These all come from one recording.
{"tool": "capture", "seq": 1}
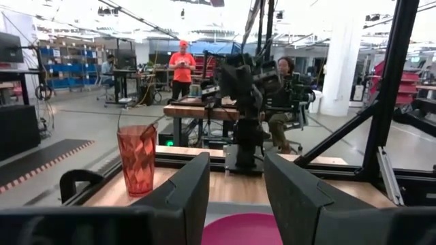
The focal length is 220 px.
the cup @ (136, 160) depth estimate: 49.9 cm
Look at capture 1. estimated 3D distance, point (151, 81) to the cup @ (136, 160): 513.4 cm
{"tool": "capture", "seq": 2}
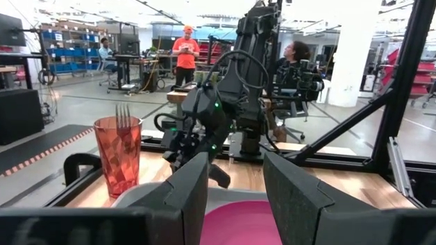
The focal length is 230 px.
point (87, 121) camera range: 350.3 cm
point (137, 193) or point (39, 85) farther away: Point (39, 85)
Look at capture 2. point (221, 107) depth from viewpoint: 43.1 cm
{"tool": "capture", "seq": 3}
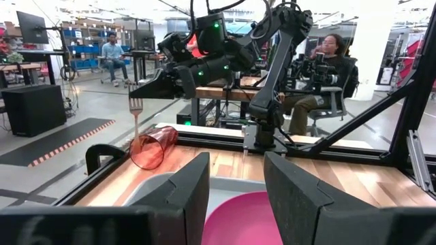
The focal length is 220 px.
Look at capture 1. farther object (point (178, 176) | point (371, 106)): Point (371, 106)
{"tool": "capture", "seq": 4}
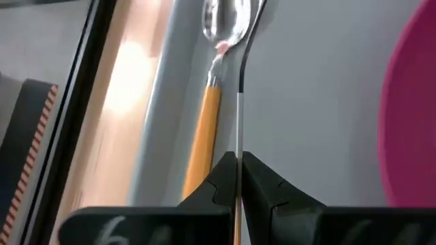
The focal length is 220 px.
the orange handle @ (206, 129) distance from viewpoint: 15.8 cm
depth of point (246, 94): 15.7 cm
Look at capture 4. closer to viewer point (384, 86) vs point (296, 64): Point (384, 86)
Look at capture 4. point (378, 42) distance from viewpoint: 13.0 cm
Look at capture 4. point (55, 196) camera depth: 22.4 cm
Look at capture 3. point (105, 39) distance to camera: 520.6 cm
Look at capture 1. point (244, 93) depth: 48.0 cm
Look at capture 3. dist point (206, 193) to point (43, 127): 352.8 cm
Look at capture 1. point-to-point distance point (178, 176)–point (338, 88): 514.0 cm
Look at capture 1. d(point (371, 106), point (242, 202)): 42.4 cm
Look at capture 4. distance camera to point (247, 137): 15.1 cm
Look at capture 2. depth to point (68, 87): 527.1 cm
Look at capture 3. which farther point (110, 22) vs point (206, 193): Point (110, 22)
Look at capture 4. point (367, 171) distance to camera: 12.3 cm
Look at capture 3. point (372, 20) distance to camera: 404.8 cm
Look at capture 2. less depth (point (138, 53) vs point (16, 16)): Point (16, 16)
